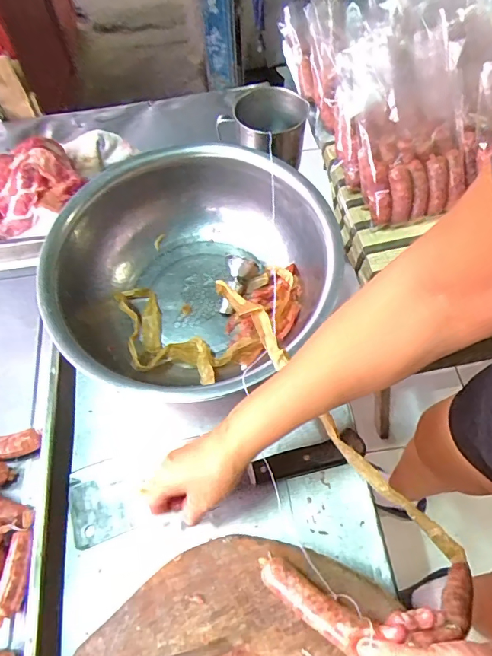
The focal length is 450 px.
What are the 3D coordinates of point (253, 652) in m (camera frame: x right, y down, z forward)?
(0.006, 0.285, 0.391)

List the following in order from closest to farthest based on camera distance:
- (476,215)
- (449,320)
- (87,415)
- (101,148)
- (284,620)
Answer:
1. (476,215)
2. (449,320)
3. (284,620)
4. (87,415)
5. (101,148)

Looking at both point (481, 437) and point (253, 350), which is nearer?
point (481, 437)

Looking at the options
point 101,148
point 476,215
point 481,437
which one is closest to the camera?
point 476,215

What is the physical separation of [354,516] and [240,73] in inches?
69.49

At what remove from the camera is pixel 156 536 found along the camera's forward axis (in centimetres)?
53.2

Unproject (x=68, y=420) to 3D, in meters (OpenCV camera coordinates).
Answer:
(-0.238, 0.124, 0.597)

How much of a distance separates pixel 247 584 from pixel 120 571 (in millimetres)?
183

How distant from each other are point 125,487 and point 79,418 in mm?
118

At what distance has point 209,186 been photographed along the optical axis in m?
0.670

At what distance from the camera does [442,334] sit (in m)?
0.355

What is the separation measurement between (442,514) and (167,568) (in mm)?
936

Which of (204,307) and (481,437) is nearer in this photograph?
(481,437)

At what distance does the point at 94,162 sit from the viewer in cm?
75.5

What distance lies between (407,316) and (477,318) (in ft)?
0.164

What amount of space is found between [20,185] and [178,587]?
60.9 cm

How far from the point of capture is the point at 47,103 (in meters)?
2.340

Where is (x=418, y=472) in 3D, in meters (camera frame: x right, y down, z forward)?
(0.355, 0.297, 0.918)

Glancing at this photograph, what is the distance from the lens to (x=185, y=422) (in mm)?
590

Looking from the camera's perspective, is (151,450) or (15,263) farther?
(15,263)

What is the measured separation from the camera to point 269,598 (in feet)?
1.352

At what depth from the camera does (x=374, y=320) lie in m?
0.365

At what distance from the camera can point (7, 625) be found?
0.489 m
